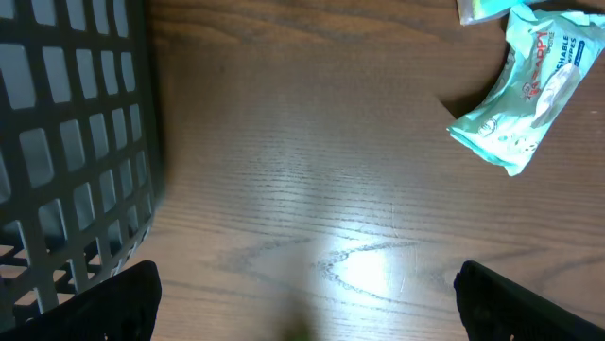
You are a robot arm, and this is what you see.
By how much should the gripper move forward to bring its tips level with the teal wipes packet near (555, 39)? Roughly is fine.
14 cm
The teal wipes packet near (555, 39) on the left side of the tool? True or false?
false
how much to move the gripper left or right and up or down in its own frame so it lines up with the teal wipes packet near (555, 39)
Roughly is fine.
16 cm to the right, 6 cm up
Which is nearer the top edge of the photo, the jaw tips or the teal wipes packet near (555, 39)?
the teal wipes packet near (555, 39)
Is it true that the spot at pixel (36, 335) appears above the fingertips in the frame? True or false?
false
